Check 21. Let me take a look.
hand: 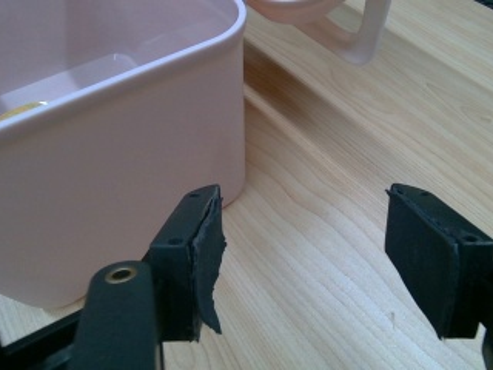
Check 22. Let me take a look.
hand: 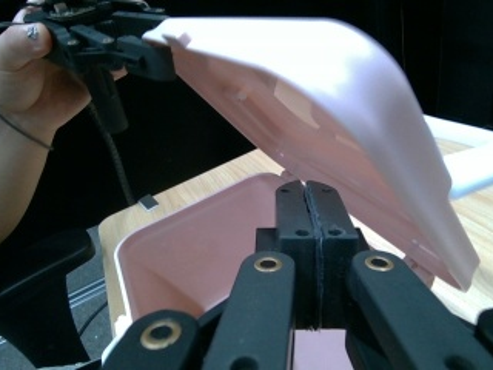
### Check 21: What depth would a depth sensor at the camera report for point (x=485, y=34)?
35cm

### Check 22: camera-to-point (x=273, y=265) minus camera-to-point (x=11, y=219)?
-34cm

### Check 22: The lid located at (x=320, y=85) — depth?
8cm

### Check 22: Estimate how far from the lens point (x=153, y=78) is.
23cm

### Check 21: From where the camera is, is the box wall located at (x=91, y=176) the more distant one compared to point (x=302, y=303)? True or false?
false

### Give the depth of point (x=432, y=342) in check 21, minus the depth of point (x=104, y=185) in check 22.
-76cm

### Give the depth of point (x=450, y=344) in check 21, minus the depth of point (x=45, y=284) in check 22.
-27cm

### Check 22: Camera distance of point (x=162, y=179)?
102cm

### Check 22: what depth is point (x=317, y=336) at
30cm

